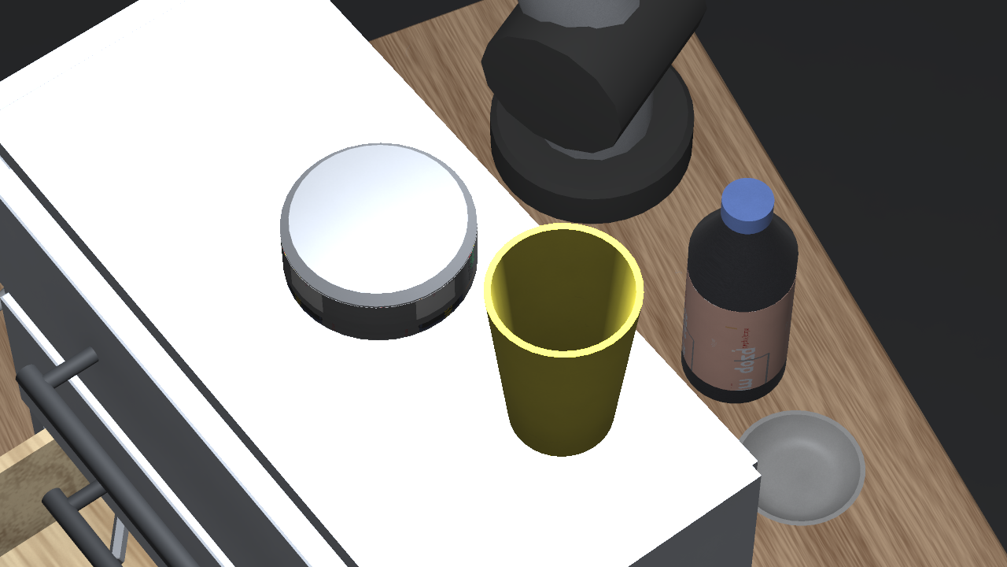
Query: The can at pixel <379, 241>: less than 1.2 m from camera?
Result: no
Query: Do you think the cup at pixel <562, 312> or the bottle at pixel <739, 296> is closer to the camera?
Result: the cup
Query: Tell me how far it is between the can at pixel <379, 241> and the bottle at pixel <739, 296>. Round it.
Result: around 0.6 m
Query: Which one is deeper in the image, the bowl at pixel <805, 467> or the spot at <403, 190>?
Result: the bowl at pixel <805, 467>
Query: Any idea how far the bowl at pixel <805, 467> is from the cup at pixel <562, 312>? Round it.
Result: around 0.7 m
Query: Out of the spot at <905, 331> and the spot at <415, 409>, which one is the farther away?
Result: the spot at <905, 331>
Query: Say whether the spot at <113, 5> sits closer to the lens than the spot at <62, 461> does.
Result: no
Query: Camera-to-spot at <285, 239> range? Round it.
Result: around 1.6 m
